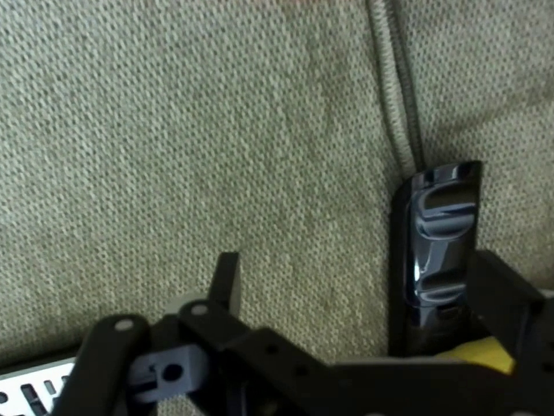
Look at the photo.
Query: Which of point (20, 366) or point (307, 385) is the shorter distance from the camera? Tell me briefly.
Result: Point (307, 385).
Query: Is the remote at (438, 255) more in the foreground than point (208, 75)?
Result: No.
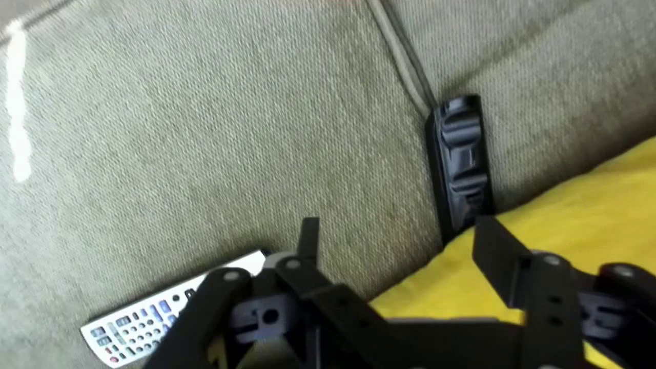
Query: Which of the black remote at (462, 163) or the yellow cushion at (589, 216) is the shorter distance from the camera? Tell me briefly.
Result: The yellow cushion.
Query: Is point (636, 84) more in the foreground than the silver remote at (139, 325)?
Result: Yes.
